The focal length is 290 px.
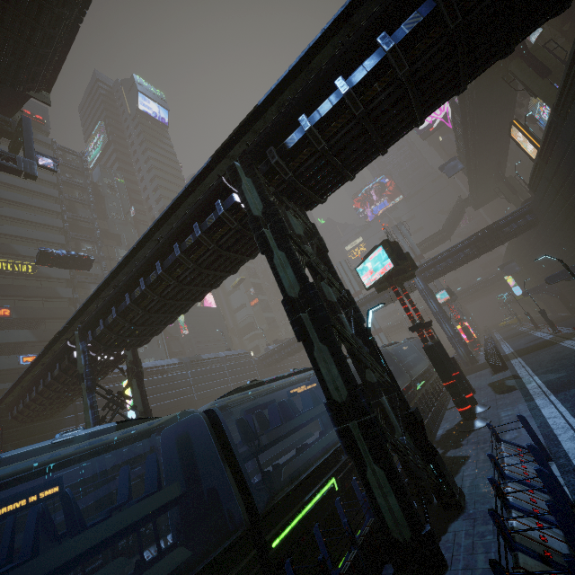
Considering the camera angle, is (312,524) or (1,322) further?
(1,322)

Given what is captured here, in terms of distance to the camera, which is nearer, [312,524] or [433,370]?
[312,524]

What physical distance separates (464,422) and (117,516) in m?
13.8

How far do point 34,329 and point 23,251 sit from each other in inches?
435

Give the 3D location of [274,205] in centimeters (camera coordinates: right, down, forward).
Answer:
(-41, -256, 897)

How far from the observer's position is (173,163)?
7312 cm

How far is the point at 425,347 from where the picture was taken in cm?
1411

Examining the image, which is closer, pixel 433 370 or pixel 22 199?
pixel 433 370

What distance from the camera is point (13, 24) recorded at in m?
16.1

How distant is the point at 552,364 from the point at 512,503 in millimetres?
16905

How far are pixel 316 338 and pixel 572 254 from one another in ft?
107

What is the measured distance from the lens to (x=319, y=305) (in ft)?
25.4

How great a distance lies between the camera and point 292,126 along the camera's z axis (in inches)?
349

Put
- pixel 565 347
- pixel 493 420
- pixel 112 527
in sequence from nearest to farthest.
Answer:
pixel 112 527, pixel 493 420, pixel 565 347

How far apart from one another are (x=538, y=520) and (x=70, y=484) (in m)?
29.5

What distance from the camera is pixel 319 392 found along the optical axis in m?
14.4

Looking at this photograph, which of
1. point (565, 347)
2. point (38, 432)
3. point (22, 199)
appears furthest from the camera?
point (22, 199)

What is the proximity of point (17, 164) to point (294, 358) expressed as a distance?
45112 mm

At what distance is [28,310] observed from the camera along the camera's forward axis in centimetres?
3441

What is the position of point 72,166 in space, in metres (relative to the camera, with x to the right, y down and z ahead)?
(-38.64, -21.70, 51.62)

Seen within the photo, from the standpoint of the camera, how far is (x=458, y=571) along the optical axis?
5.56 metres

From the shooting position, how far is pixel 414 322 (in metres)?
14.6

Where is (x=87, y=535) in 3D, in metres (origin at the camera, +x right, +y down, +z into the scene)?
(-3.09, 3.83, 4.45)
